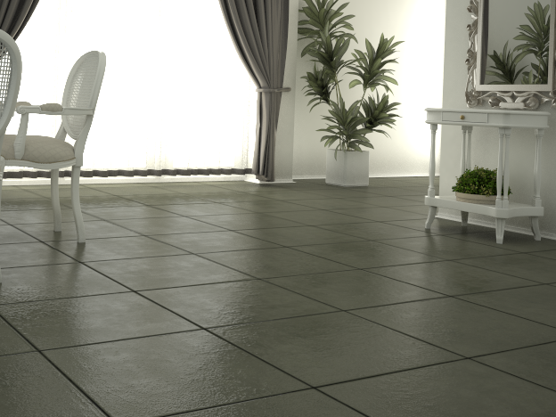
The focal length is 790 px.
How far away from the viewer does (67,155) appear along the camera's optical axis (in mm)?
4126

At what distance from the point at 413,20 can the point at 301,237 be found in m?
5.29

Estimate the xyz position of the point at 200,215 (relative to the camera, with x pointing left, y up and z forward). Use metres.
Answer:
(0.54, -0.04, 5.51)

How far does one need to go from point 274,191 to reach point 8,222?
296 centimetres

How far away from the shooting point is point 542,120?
16.3 feet

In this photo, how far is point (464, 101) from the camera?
225 inches

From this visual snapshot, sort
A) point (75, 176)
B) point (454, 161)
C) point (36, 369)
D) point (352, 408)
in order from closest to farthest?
point (352, 408)
point (36, 369)
point (75, 176)
point (454, 161)

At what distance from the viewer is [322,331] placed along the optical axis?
284 cm

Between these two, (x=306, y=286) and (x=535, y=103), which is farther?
(x=535, y=103)

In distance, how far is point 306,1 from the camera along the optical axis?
8.01 m

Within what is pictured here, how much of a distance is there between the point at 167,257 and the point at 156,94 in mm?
3469

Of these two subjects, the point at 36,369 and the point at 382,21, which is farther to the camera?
the point at 382,21

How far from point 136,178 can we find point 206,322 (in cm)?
474

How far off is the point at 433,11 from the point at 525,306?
672cm

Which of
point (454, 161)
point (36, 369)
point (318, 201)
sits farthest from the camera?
point (318, 201)

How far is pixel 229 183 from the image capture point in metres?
7.81

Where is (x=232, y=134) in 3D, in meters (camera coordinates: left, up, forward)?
(0.44, 0.71, 7.56)

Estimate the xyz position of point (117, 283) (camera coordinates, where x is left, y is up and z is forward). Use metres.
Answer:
(0.68, -0.32, 3.37)

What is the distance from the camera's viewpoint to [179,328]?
2.77 m

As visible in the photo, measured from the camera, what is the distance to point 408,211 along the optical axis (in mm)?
6228

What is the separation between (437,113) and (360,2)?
393cm

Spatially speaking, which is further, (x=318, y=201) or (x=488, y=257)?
(x=318, y=201)

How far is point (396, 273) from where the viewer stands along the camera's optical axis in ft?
12.8
